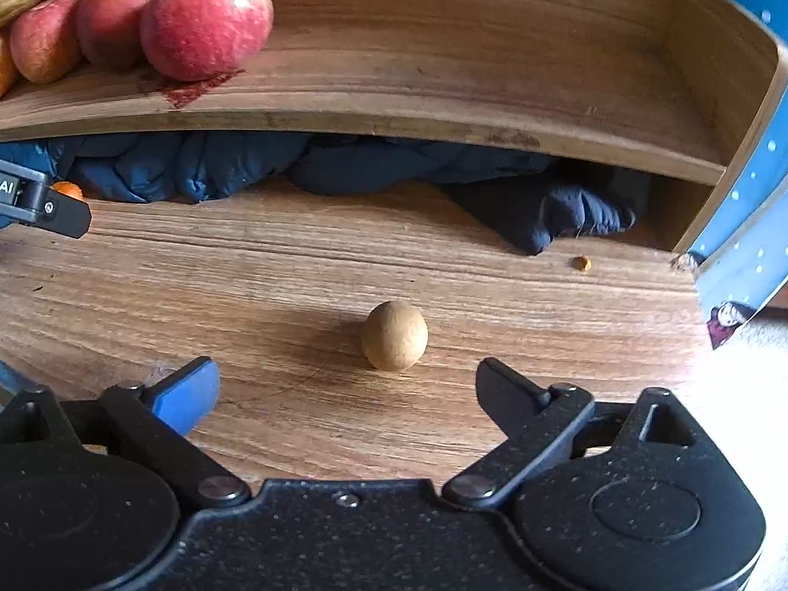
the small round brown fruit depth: 6.4 inches
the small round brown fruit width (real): 1.1 inches
